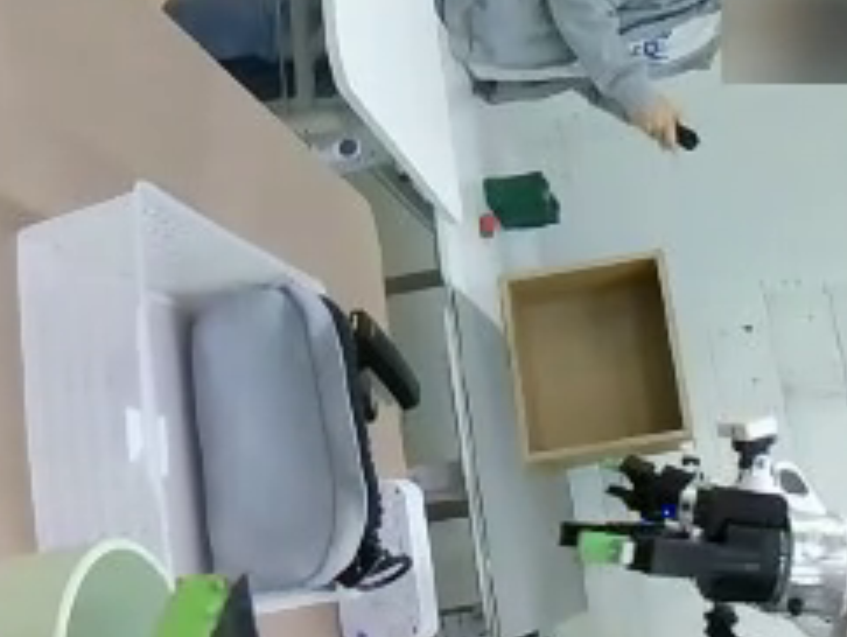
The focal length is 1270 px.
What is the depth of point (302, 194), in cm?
106.5
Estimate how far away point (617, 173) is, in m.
3.754
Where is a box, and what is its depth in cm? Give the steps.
Location: (589, 330)
Endpoints: (580, 268), (610, 459)
Size in pixels = √((610 − 580)² + (459 − 268)²) = 193 px
True size ≈ 36.4 cm
Depth = focal length × true size ÷ size in pixels = 1270 × 36.4 ÷ 193 = 239.5 cm
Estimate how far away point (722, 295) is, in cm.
359.9
